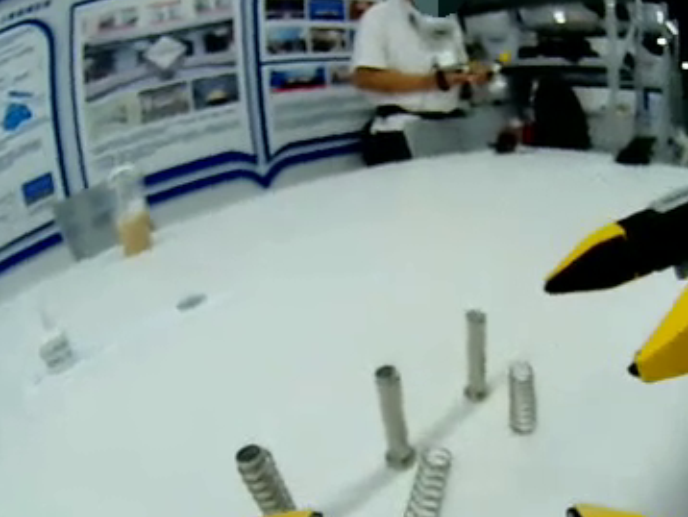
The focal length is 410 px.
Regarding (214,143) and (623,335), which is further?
(214,143)

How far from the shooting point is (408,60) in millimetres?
1414

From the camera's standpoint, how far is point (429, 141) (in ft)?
5.053

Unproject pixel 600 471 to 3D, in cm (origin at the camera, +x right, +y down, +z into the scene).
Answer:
(12.4, 10.5, 15.2)

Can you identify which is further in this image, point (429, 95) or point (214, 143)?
point (214, 143)

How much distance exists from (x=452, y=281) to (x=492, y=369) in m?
0.152

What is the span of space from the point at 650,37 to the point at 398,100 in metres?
2.824

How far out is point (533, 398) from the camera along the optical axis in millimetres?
208

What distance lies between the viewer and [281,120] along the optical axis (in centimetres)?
231.4

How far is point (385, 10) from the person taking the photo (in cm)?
138.8

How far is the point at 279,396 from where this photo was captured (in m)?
0.266

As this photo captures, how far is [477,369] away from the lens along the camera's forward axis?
22.3cm

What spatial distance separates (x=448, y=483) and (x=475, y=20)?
345.3 centimetres

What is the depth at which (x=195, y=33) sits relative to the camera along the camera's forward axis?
1.860m

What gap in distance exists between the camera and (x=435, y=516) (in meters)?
0.152

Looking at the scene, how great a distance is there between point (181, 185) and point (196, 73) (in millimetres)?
601

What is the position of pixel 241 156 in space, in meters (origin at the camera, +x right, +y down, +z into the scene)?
(-0.597, -0.581, 2.228)

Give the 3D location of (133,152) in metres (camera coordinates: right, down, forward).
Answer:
(-1.101, -0.566, 1.858)

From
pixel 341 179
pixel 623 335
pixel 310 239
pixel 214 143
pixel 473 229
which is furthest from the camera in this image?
pixel 214 143

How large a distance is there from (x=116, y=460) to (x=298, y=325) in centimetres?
19.6

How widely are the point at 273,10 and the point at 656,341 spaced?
253.7cm

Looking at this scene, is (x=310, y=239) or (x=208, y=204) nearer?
(x=310, y=239)

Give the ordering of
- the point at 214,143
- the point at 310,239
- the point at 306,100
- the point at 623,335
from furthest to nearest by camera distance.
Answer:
1. the point at 306,100
2. the point at 214,143
3. the point at 310,239
4. the point at 623,335
